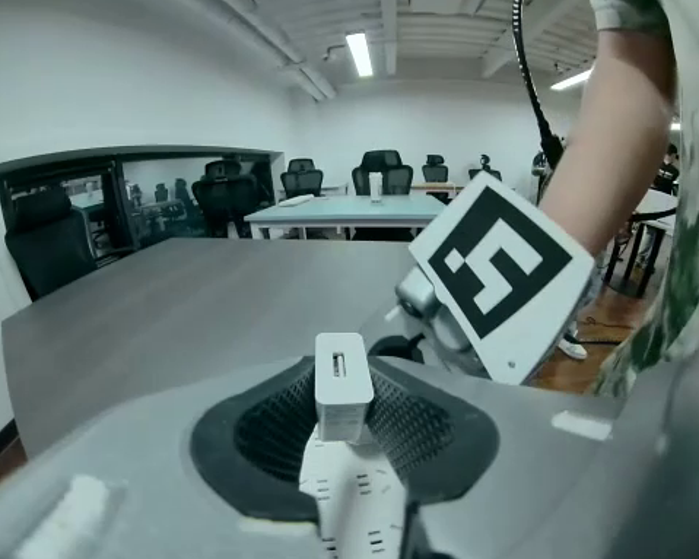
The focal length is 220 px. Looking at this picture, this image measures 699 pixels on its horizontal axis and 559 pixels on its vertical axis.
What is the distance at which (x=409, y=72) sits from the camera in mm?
2594

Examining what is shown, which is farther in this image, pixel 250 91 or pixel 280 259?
pixel 250 91

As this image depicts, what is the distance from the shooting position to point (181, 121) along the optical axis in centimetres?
125.5

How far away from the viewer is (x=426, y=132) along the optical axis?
3.013m

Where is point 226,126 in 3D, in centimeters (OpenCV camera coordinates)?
(-127.4, -158.2, 176.4)

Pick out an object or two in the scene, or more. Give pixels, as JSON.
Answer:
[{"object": "white charger", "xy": [345, 375]}]

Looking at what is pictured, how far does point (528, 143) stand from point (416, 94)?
209.9cm

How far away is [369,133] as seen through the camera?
3.160 m

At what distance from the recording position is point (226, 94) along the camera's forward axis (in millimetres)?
1626

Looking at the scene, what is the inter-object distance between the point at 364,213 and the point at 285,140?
9.490ft

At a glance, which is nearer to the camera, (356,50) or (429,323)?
(429,323)

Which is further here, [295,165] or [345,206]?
[295,165]

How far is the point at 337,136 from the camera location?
10.637ft

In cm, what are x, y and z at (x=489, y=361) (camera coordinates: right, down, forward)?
(6.3, 3.8, 9.0)

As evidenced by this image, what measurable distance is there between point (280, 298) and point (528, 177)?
14.754 ft

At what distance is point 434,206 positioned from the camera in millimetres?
1166

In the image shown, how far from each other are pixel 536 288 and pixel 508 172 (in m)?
4.337

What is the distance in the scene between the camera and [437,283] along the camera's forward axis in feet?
0.391
